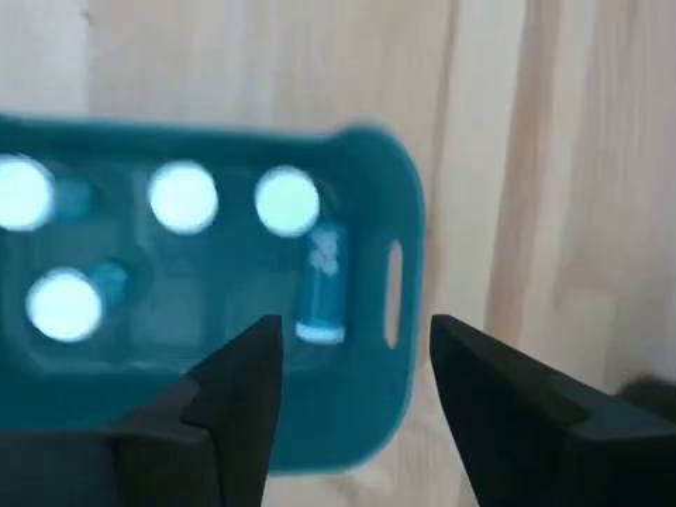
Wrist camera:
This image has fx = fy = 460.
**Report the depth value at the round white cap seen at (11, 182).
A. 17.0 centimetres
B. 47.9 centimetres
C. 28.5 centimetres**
A. 17.0 centimetres

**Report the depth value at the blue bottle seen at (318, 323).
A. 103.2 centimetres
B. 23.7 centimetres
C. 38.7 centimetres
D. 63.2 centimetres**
B. 23.7 centimetres

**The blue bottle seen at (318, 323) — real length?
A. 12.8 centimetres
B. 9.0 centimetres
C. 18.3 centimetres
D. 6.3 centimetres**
D. 6.3 centimetres

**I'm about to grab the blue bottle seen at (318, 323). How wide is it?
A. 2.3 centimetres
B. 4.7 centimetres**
A. 2.3 centimetres

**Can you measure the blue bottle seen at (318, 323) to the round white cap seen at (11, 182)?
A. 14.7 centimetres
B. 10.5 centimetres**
A. 14.7 centimetres

